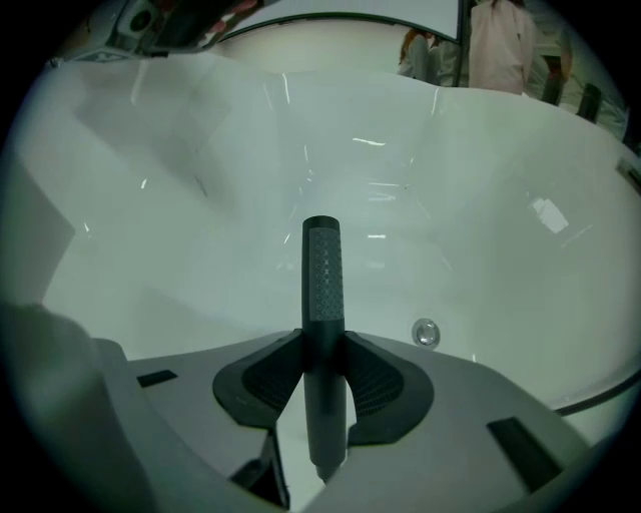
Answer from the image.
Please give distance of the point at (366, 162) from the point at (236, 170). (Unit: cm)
42.4 cm
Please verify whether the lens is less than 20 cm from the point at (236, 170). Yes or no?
No
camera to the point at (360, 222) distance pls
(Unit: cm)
44.1 cm
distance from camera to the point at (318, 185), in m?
0.456 m
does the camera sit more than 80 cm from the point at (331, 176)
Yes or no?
No
